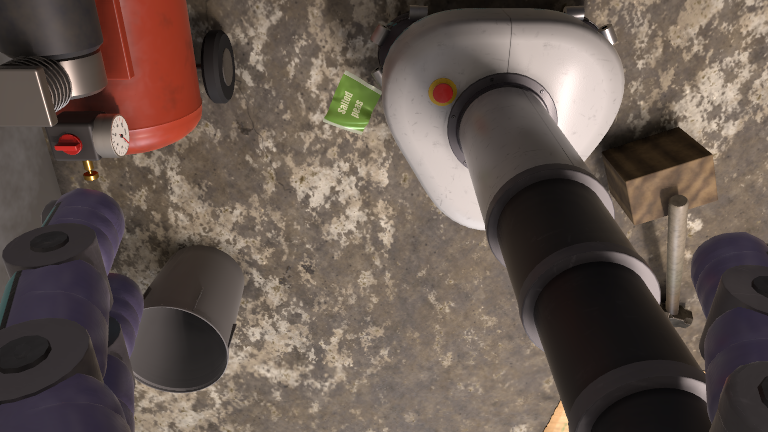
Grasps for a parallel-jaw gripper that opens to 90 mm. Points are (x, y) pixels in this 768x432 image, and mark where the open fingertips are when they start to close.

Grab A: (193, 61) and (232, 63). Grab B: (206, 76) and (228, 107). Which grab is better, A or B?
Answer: A

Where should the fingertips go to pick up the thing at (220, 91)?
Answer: [[192, 64], [233, 62]]

